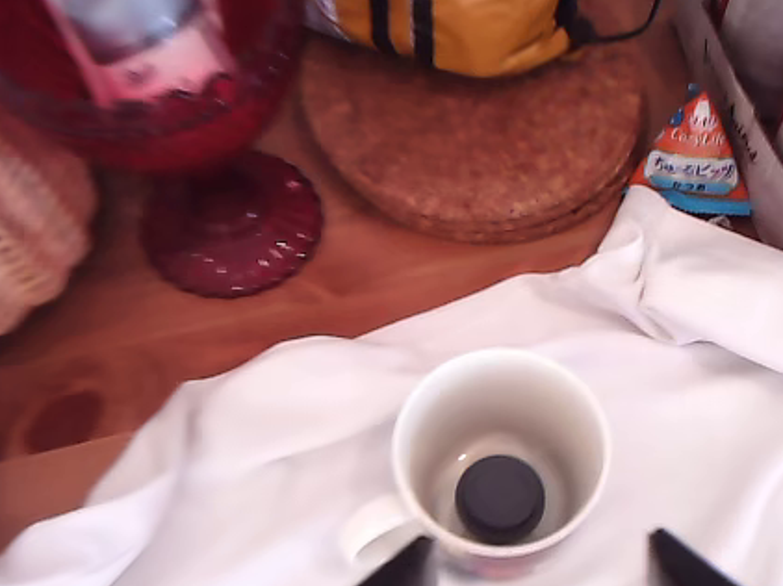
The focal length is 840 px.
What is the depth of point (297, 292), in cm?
43.5
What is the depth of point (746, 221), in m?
0.456
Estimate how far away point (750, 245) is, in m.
0.416
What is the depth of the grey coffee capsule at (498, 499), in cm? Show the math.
Actual size ≈ 3.7 cm
Endpoints: (455, 499), (544, 499)
Size in the image = 544 − 455 = 89 px
Depth = focal length × actual size ÷ size in the image = 840 × 3.7 ÷ 89 = 34.9 cm
